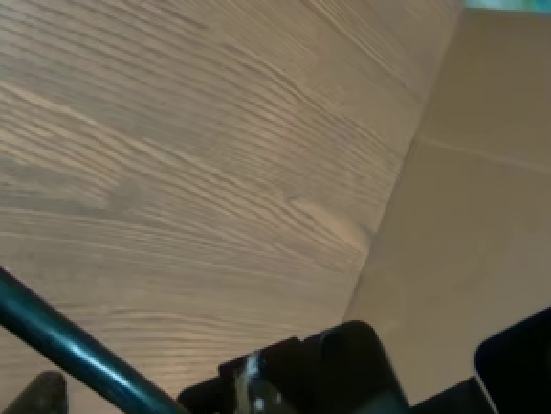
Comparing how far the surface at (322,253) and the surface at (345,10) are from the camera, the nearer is the surface at (345,10).
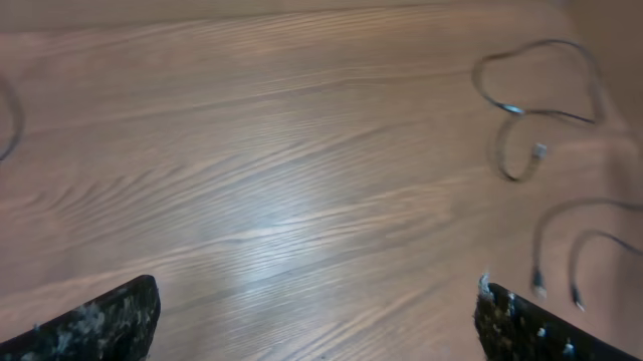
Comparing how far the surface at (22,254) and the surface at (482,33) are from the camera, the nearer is the surface at (22,254).
